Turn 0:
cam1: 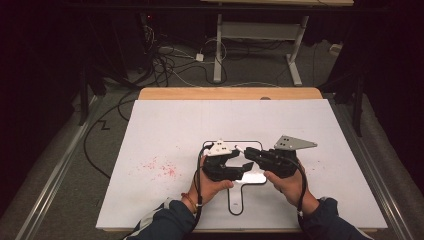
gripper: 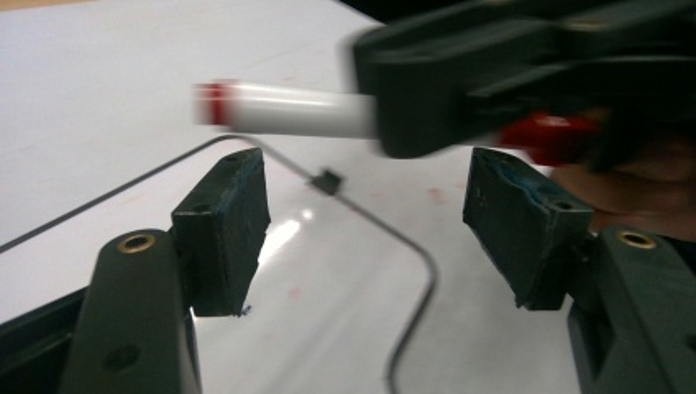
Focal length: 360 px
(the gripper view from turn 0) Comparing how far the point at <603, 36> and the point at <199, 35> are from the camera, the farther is the point at <199, 35>.
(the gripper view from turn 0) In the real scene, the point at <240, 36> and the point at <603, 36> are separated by 336 millimetres, point to point.
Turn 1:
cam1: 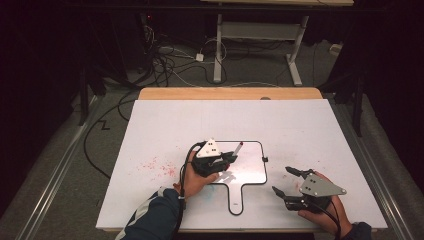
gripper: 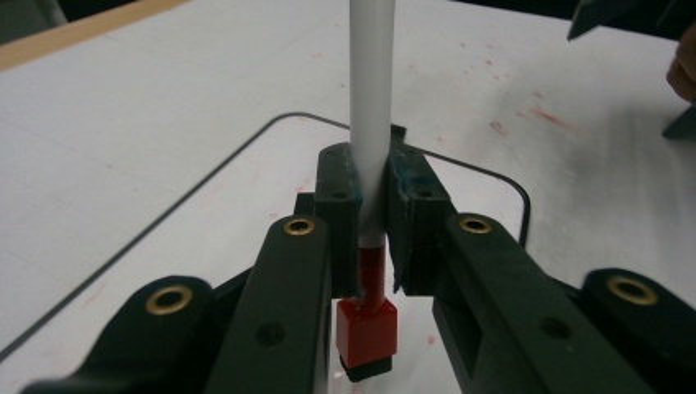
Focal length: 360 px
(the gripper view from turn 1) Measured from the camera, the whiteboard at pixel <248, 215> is 173 millimetres away.
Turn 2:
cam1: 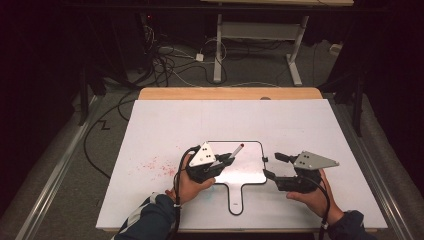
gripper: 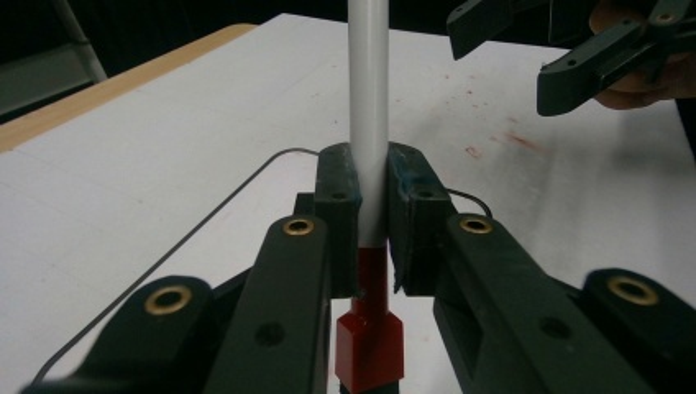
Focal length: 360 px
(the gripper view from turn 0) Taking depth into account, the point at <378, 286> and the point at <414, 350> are 35 millimetres apart.
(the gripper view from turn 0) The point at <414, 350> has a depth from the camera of 168 millimetres.
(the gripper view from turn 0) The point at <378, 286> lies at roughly 183 millimetres from the camera.
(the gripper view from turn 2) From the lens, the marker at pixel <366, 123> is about 84 millimetres away.
